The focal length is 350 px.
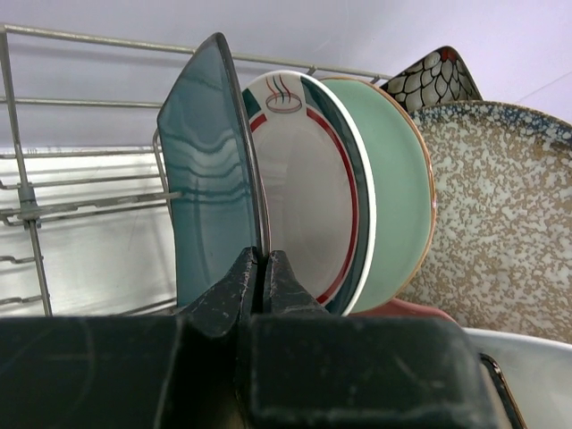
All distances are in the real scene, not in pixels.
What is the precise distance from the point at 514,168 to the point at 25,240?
1.202 feet

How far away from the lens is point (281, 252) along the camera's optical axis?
13.8 centimetres

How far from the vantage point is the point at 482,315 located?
270 mm

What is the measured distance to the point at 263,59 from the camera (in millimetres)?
273

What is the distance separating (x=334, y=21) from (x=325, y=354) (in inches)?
12.04

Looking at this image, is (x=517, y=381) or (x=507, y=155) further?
(x=507, y=155)

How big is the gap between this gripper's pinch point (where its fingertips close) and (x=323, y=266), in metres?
0.095

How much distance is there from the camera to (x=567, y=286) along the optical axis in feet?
0.760

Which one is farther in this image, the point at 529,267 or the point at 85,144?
the point at 85,144

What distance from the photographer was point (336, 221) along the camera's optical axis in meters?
0.223

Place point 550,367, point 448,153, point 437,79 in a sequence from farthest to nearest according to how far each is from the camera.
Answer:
point 437,79 > point 448,153 > point 550,367

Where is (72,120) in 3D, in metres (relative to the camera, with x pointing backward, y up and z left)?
(-0.276, 0.078, 0.164)

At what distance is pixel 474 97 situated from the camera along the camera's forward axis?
28.5 centimetres

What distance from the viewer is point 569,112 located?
535 mm

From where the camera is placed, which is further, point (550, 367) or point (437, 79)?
point (437, 79)

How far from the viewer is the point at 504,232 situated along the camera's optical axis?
25.7 centimetres

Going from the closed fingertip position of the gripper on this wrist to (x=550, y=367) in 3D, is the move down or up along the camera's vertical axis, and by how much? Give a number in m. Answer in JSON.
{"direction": "down", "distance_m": 0.055}

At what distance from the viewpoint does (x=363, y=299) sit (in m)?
0.270

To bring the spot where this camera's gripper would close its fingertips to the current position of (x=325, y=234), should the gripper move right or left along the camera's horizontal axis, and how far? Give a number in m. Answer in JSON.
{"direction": "right", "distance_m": 0.036}

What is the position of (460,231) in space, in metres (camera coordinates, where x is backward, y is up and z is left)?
(-0.279, -0.011, -0.145)

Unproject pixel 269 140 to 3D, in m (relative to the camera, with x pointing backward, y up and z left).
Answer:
(-0.277, 0.061, 0.008)

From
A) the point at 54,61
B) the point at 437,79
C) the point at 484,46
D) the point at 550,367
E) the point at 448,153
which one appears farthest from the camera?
the point at 484,46

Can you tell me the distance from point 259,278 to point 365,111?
0.632 ft

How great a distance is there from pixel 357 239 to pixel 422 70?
0.204 meters

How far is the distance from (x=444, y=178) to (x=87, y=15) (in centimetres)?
27.4

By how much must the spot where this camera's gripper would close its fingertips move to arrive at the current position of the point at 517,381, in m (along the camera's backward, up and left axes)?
(-0.031, -0.068, -0.129)

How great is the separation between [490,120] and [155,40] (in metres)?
0.240
